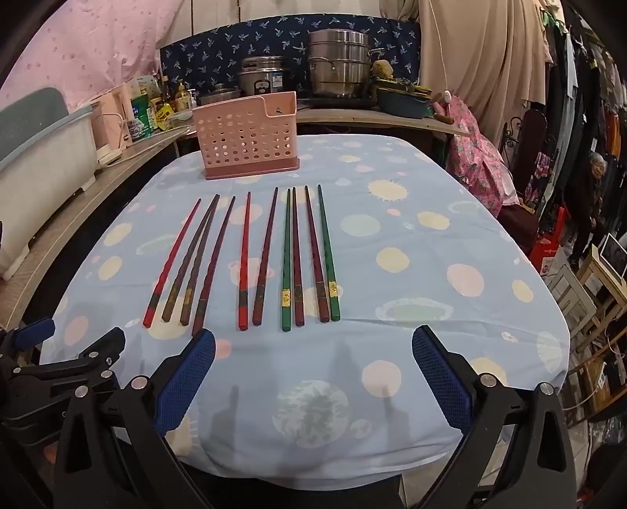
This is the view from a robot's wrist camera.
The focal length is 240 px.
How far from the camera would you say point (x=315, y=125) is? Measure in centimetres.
It's 73.3 cm away.
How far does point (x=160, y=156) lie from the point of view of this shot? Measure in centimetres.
That's 58.6 cm.
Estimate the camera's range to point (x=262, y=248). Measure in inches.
Maybe 10.5 in.
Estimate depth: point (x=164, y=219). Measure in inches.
12.9 in or so.
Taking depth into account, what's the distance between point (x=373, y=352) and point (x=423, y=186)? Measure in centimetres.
That's roughly 31.1 cm.
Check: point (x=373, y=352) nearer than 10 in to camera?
Yes
